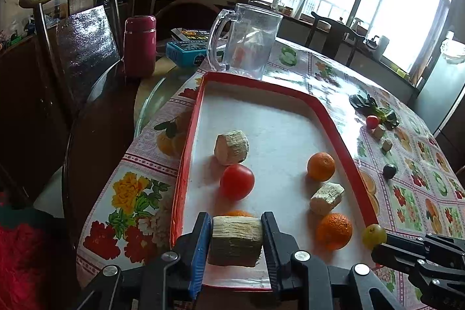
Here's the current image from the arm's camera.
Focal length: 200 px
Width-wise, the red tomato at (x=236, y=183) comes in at 3.0 cm.
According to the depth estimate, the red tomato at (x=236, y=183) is 17.8 cm from the camera.
